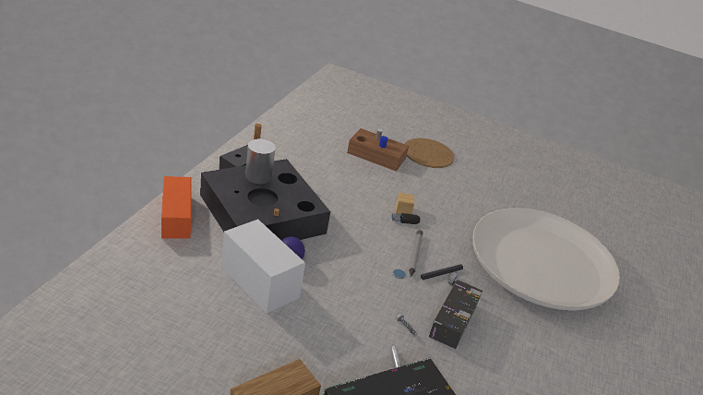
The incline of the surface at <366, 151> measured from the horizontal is 89°.
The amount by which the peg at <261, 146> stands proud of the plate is 0.055 m.
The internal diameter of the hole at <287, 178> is 0.031 m.
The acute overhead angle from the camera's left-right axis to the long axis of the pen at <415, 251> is 78°.
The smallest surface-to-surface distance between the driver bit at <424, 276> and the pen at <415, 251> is 0.009 m.
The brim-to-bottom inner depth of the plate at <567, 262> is 0.022 m.
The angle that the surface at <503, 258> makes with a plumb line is 90°.
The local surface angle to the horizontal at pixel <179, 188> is 0°.
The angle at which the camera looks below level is 35°.
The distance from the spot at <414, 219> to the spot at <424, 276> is 0.132 m.
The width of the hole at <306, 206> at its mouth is 0.026 m.
